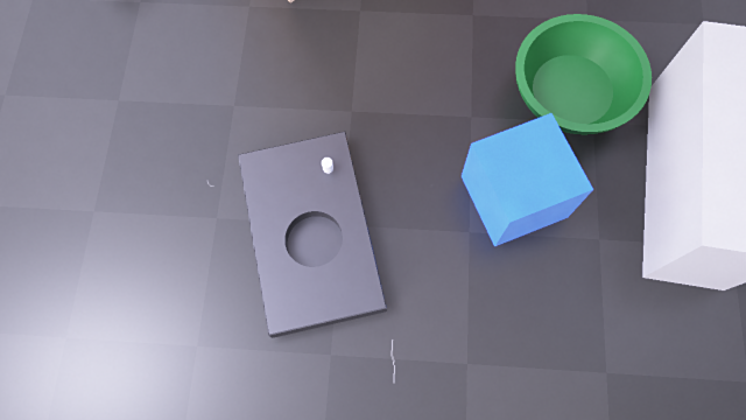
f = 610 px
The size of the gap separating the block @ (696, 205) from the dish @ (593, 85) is 0.8 cm.
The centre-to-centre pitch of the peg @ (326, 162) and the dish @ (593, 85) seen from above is 12.6 cm.
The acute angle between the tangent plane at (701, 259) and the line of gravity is 0°.
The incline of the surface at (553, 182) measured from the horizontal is 0°.
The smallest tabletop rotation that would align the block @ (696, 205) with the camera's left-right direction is 80°.
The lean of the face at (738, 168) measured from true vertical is 90°.
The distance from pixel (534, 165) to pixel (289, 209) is 11.0 cm.
